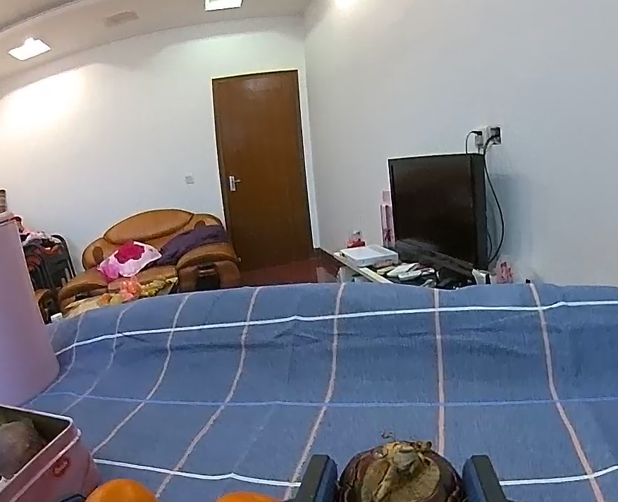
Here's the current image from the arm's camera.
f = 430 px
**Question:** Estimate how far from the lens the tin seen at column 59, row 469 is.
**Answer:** 0.7 ft

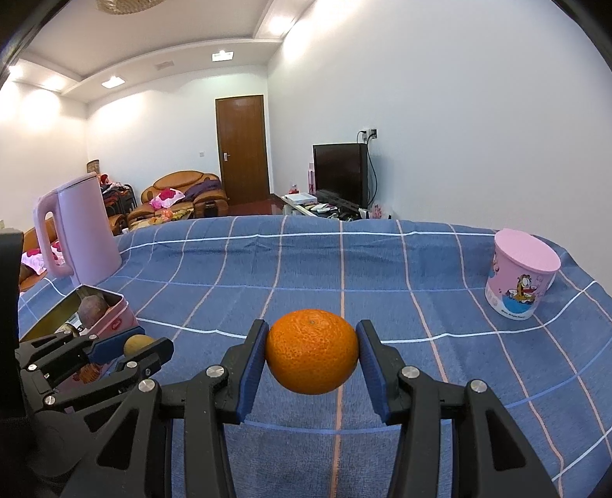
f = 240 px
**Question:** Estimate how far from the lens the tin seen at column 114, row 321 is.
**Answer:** 0.6 ft

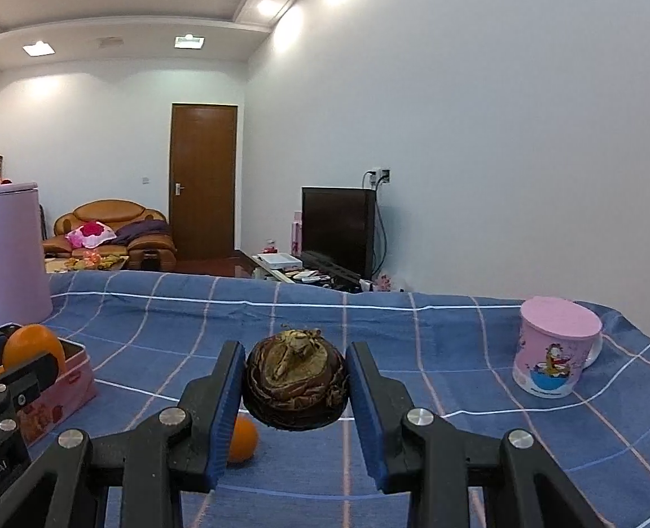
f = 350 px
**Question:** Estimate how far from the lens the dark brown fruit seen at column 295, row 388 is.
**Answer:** 0.3 ft

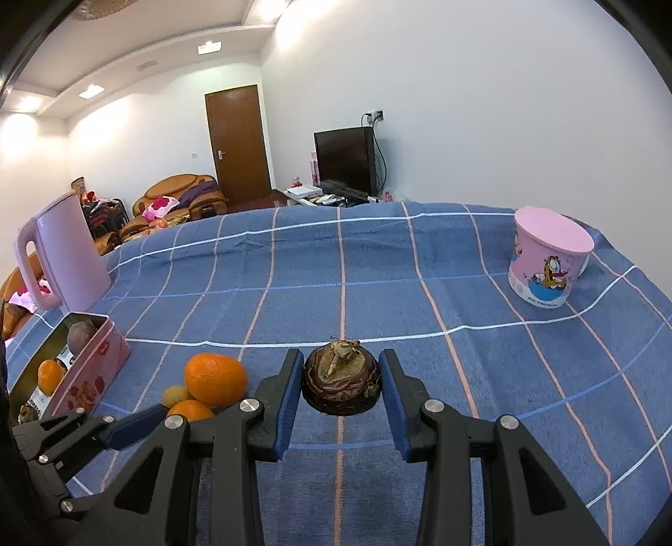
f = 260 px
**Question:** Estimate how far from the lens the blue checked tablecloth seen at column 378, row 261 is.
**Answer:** 1.0 ft

